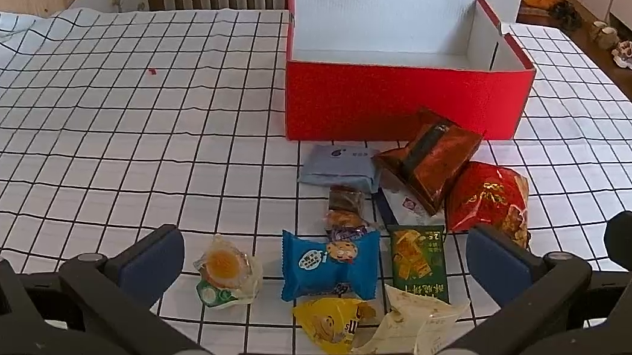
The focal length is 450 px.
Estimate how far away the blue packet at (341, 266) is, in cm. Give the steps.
Physical size ≈ 7.9 cm
Endpoints: (282, 266), (378, 266)
Size in pixels = 378 - 282 = 96 px
Depth = focal length × physical size / size in pixels = 450 × 7.9 / 96 = 37.0 cm
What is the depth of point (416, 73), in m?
0.455
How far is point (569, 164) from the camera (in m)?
0.503
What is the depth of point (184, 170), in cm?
47.1
